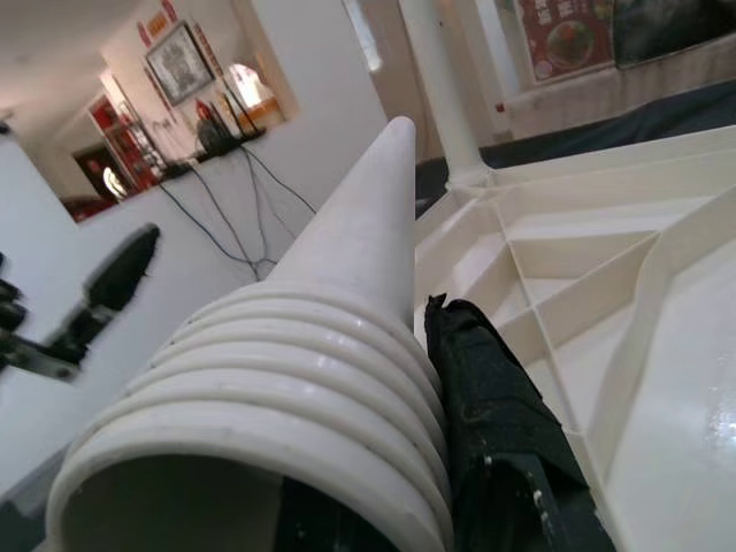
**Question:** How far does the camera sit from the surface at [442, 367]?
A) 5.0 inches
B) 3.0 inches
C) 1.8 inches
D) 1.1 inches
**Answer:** B) 3.0 inches

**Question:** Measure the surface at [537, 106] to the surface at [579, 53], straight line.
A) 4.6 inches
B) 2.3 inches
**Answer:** A) 4.6 inches

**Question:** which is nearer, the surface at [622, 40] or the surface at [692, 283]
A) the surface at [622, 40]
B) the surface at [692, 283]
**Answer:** B) the surface at [692, 283]

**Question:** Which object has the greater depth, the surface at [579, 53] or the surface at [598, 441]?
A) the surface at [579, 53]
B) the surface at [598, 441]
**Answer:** A) the surface at [579, 53]

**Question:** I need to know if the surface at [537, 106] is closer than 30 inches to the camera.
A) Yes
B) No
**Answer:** B) No

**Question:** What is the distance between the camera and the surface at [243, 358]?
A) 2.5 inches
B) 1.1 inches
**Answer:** A) 2.5 inches

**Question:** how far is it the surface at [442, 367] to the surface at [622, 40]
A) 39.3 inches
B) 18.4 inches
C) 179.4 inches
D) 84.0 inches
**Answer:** A) 39.3 inches

